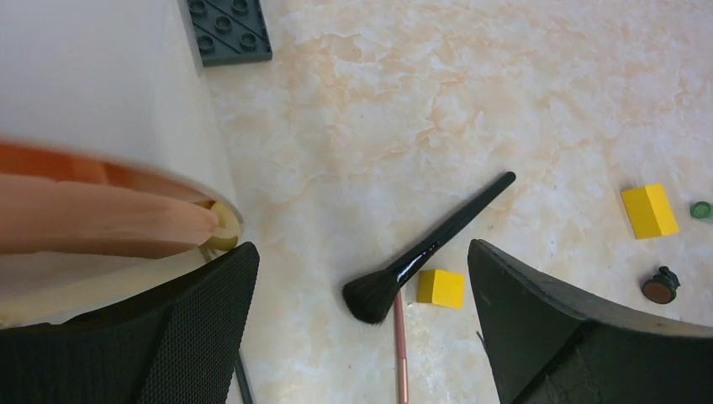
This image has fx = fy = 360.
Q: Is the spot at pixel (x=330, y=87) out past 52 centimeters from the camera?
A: Nope.
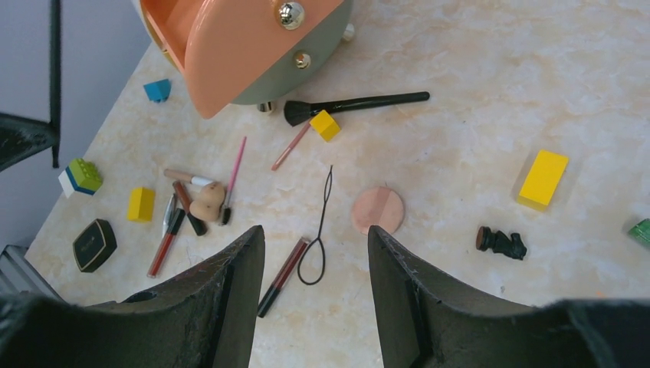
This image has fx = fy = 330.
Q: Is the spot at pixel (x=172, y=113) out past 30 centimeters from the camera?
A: Yep.
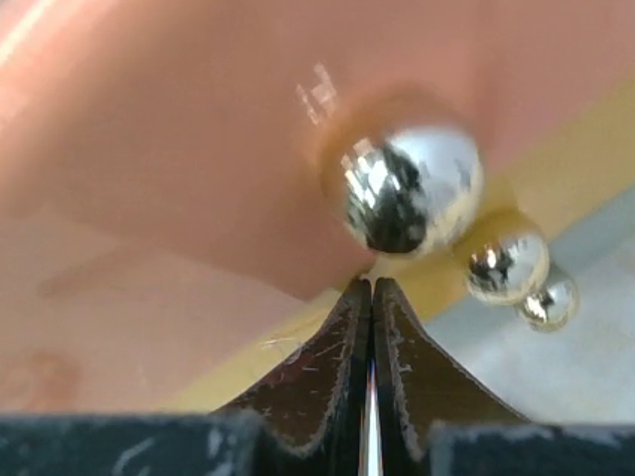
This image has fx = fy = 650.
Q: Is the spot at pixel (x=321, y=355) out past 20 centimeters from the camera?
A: Nope.
